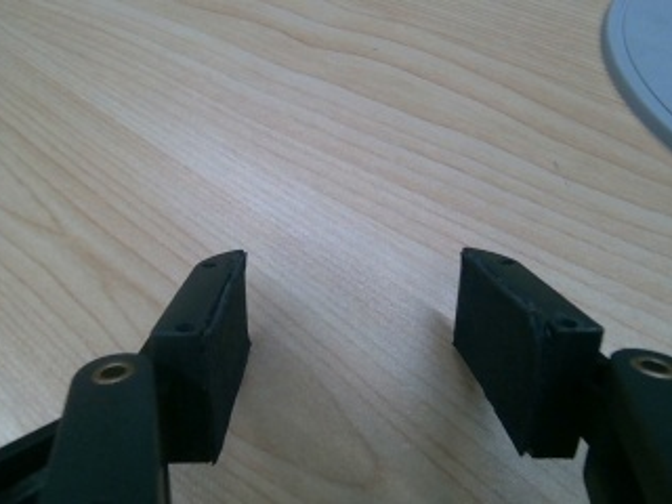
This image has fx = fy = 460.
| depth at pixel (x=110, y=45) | 0.166 meters |
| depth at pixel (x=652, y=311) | 0.119 meters |
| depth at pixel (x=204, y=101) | 0.151 meters |
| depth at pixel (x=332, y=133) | 0.146 meters |
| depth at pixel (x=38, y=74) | 0.156 meters |
